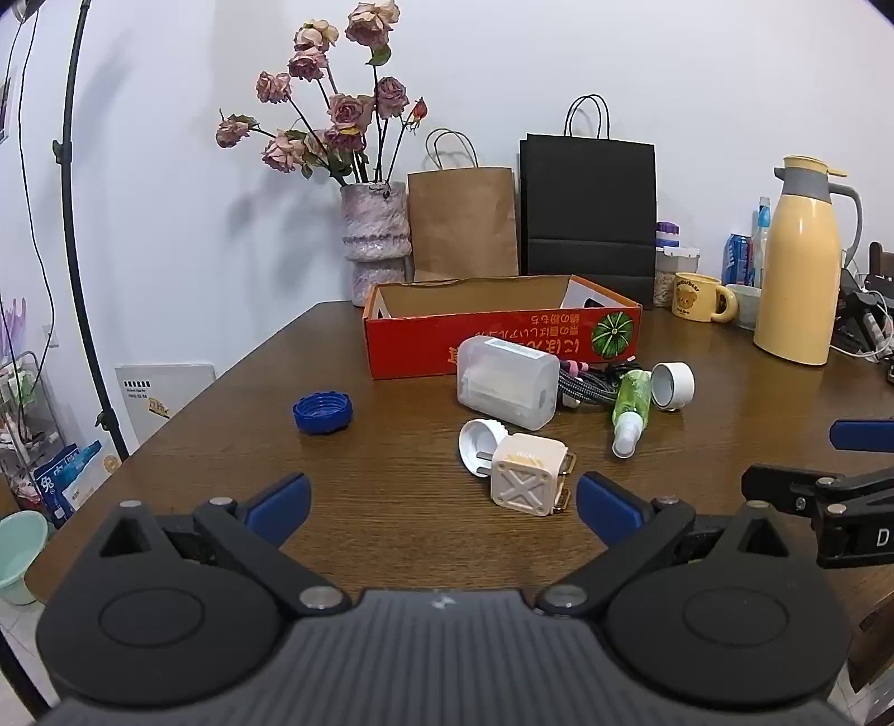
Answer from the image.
Input: in the frame, does the blue lid near (x=321, y=412) sit left or right of the black bag near (x=588, y=192)?
Output: Left.
Input: Imagine the robot picked up the black bag near (x=588, y=192) and placed it at the green spray bottle near (x=635, y=394). Would it have moved the object closer to the camera or farther from the camera?
Output: Closer.
Input: Camera-relative depth: does the white cap near (x=628, y=429) move closer or farther to get to the brown paper bag near (x=461, y=210)?
Output: Farther.
Input: With the white cap near (x=628, y=429) as reference, answer right or left: where is the blue lid near (x=321, y=412) in the image?
Output: Left.
Input: Pretend the robot grabs the brown paper bag near (x=461, y=210) and brings it to the green spray bottle near (x=635, y=394). Does the gripper carry it left or right in the frame?
Output: Right.
Input: Is the white cap near (x=628, y=429) down or up from the black bag near (x=588, y=192) as it appears in the image?
Output: Down.
